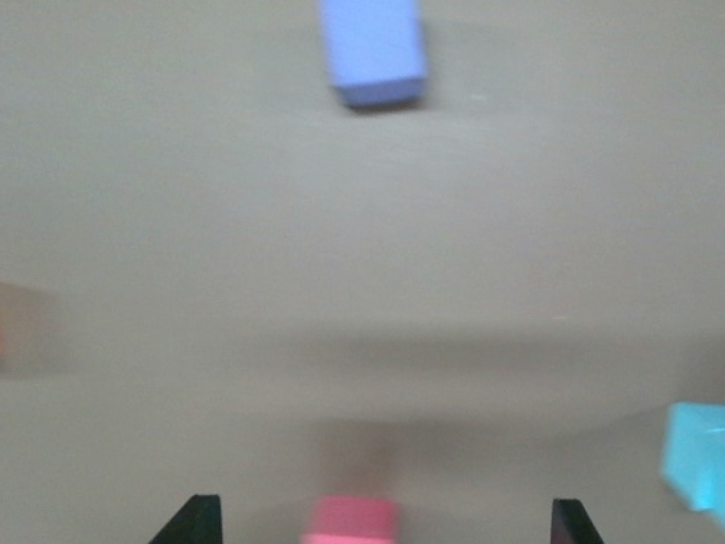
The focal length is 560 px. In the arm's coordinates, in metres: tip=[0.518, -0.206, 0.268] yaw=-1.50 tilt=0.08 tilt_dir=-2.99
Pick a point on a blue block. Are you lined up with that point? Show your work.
Blue block: pixel (372, 29)
Spot straight below the gripper: (408, 319)
Gap right in the image ≈ -0.017 m
Gap up in the image ≈ 0.199 m
Image right, in the arm's axes = (cos(yaw), sin(yaw)) = (cos(-1.50), sin(-1.50)) = (0.071, -0.997)
Image up, in the arm's axes = (-sin(yaw), cos(yaw)) = (0.997, 0.071)
Move = gap right · image right + gap up · image up = -0.017 · (0.071, -0.997) + 0.199 · (0.997, 0.071) = (0.197, 0.031) m
Goal = tip + move = (0.518, -0.206) + (0.197, 0.031) = (0.715, -0.175) m
Length of the move = √(0.197² + 0.031²) = 0.199 m
Lined up (within 0.02 m)? 0.199 ≥ 0.02, so no
